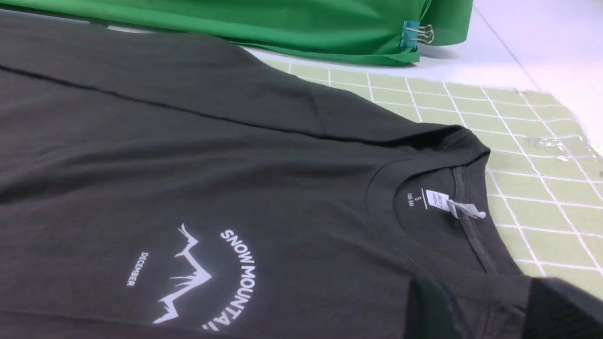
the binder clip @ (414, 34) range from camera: 64.6 cm.
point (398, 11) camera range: 63.5 cm.
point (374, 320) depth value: 29.6 cm.
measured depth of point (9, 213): 33.2 cm.
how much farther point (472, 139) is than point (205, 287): 17.1 cm.
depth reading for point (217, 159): 42.2 cm.
